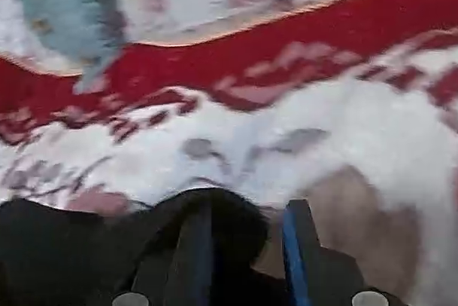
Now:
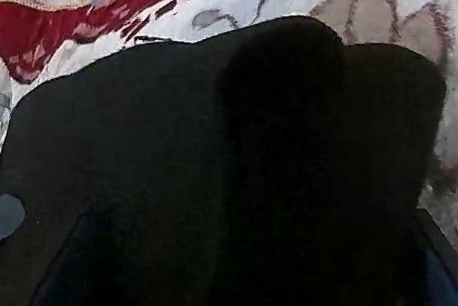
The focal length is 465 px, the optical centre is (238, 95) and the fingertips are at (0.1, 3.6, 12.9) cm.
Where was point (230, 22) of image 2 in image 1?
[220, 164]
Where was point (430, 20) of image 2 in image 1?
[405, 227]
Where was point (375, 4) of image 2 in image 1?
[360, 195]
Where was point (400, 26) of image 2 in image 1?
[379, 226]
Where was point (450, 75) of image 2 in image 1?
[415, 292]
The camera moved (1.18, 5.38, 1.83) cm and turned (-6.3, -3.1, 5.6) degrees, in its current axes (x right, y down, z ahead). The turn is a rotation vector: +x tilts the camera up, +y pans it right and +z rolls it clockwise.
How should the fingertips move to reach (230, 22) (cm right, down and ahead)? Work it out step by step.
In image 1: (220, 164)
Lens distortion: small
With the camera's turn undone = (220, 164) rotated by (6.3, 3.1, -5.6) degrees = (249, 113)
Shift in y = 113 - 22 = 91 px
Pixels from centre = 113 - 95 = 18 px
Depth = (focal length * move down - pixels from centre * move ahead) / shift = (465 * 5.38 - 18 * 1.83) / 91 = (2501.7 - 32.94) / 91 = 2468.76 / 91 = 27.1 cm
Right of the camera = (x - centre x) * depth / focal length = (230 - 238) * 27.1 / 465 = -0.5 cm
Down from the camera = (y - centre y) * depth / focal length = (22 - 95) * 27.1 / 465 = -4.3 cm
From the fingertips = (right, down, depth) - fingertips = (-0.5, -4.3, 27.1) - (0.1, 3.6, 12.9) = (-0.6, -7.9, 14.2) cm
Would closing now pinch that exact spot? no
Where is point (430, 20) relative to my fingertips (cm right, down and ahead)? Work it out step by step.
In image 1: (405, 227)
Lens distortion: too large to triangulate
Depth by eye ~ 15.7 cm
Right of the camera ~ 7.0 cm
Down from the camera ~ -2.7 cm
From the fingertips = (right, down, depth) - fingertips = (7.0, -2.7, 15.7) - (0.1, 3.6, 12.9) = (6.9, -6.3, 2.8) cm
Would closing now pinch that exact spot? no
